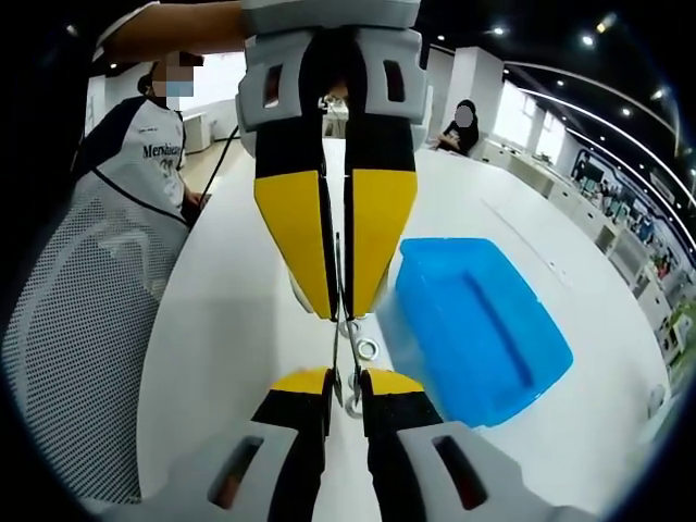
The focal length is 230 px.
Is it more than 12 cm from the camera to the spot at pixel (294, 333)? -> yes
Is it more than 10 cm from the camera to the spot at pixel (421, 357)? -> yes
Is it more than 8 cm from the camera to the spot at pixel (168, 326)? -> yes
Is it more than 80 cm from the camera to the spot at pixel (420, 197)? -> no
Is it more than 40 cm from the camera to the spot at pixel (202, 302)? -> no
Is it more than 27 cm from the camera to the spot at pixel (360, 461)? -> no
